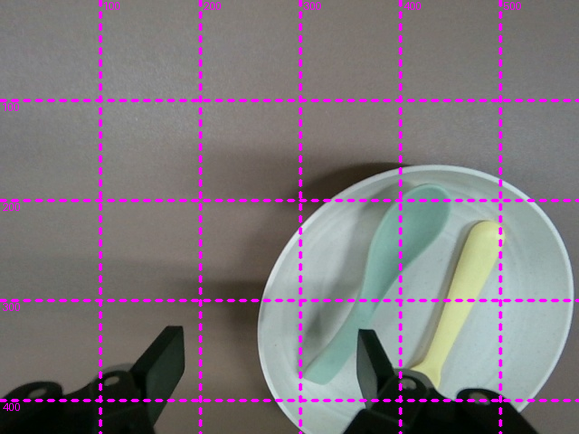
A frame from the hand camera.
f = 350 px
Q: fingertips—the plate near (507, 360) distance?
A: Roughly 0.186 meters.
